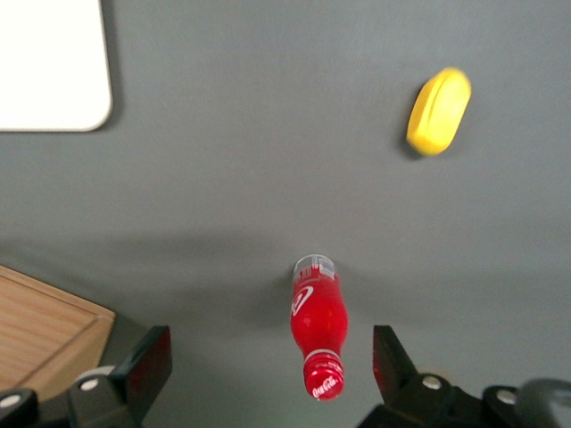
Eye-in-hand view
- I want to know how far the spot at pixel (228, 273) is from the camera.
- 0.401 m
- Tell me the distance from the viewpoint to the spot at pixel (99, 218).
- 0.387 m
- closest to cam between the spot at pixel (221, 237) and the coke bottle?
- The coke bottle
